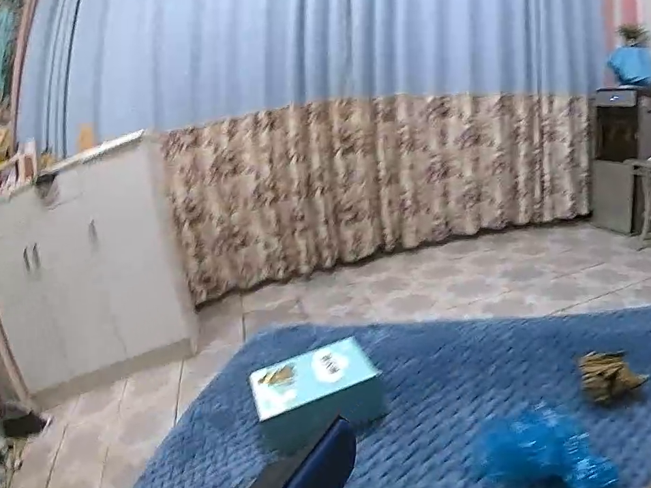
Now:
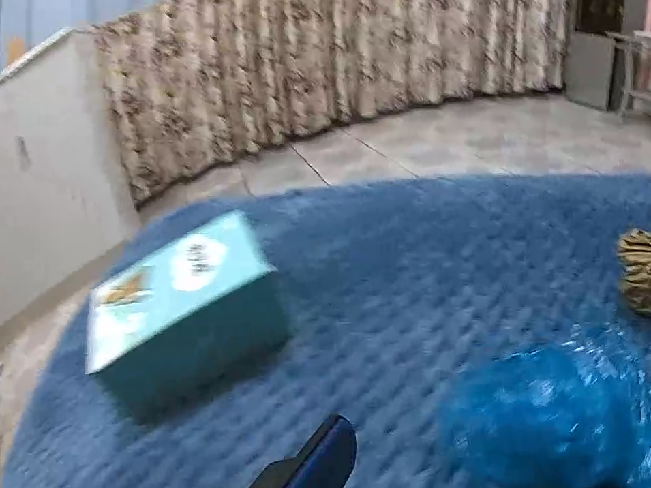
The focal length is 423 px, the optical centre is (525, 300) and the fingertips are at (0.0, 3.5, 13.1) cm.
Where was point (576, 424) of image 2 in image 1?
[534, 444]
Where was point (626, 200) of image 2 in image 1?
[598, 331]
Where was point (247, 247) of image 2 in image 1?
[361, 360]
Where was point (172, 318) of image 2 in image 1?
[317, 396]
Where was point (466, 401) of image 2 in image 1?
[484, 441]
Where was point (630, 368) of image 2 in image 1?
[571, 424]
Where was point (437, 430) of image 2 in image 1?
[471, 460]
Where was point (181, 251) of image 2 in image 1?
[317, 358]
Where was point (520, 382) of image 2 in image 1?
[509, 428]
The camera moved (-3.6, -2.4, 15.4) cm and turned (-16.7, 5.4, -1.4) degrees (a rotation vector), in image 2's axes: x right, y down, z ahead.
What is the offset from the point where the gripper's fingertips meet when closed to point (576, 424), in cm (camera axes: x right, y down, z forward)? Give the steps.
Match in image 1: (534, 444)
Lens distortion: too large to triangulate
Estimated depth ~ 12.6 cm
Right of the camera = (x - centre x) * depth / focal length = (576 - 525) * 12.6 / 423 = 1.5 cm
Down from the camera = (y - centre y) * depth / focal length = (424 - 300) * 12.6 / 423 = 3.7 cm
From the fingertips = (right, down, depth) - fingertips = (1.5, 3.7, 12.6) - (0.0, 3.5, 13.1) = (1.5, 0.2, -0.5) cm
Would closing now pinch that exact spot? yes
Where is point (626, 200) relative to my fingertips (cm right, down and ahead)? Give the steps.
Match in image 1: (598, 331)
Lens distortion: small
With the camera's turn undone = (598, 331) rotated by (16.7, -5.4, 1.4) degrees = (559, 208)
Parallax in x = 559 - 626 = -67 px
Pixels from centre = 559 - 525 = 34 px
Depth = (focal length * move right - pixels from centre * move ahead) / parallax = (423 * (-3.6) - 34 * 15.4) / (-67) = (-1522.8 - 523.6) / (-67) = -2046.4 / (-67) = 30.5 cm
Right of the camera ~ 7.6 cm
Down from the camera ~ -7.6 cm
From the fingertips = (right, down, depth) - fingertips = (7.6, -7.6, 30.5) - (0.0, 3.5, 13.1) = (7.6, -11.1, 17.4) cm
Would closing now pinch that exact spot? no
